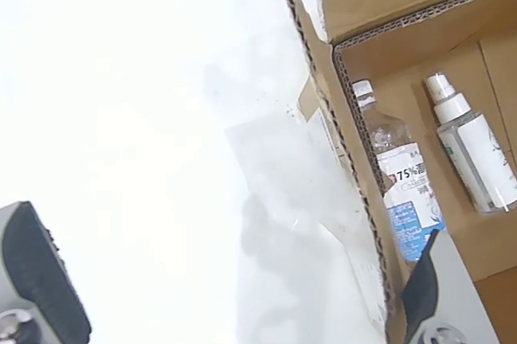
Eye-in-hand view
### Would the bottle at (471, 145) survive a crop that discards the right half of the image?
No

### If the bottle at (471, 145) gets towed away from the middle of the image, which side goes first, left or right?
Right

